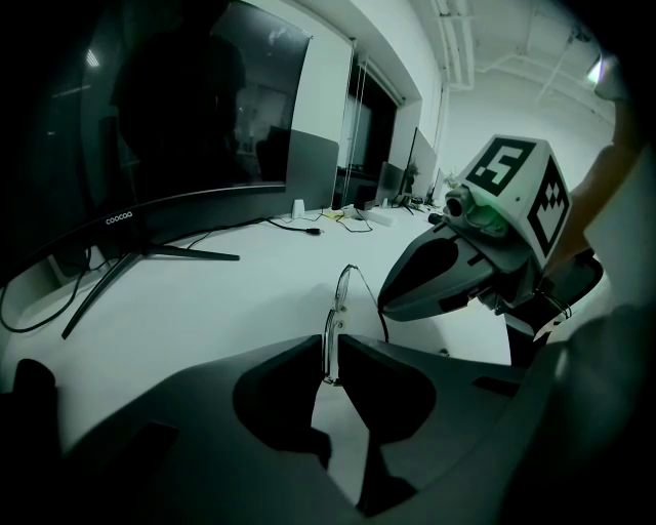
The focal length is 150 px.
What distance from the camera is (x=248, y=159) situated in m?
0.233

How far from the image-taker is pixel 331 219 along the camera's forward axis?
1.718ft

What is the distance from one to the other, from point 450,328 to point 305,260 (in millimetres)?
263

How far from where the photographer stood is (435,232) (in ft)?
0.506

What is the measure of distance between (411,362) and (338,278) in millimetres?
197

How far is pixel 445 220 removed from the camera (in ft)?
0.475

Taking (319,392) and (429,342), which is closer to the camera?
(319,392)

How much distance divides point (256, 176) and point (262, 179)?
0.015 metres

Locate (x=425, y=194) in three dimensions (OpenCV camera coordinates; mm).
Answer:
(851, -594, 1168)

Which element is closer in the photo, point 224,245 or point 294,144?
point 224,245

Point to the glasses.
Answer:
[339,296]

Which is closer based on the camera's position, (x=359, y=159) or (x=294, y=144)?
(x=294, y=144)

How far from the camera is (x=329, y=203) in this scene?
0.590 metres

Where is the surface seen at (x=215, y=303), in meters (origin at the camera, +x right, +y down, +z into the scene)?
(-0.149, 0.055, 0.173)

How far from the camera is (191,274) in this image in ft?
0.668

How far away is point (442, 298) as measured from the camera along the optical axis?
0.105 meters

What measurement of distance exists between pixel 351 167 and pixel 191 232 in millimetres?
1241

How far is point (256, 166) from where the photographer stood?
253mm

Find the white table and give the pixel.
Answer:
[204, 296]
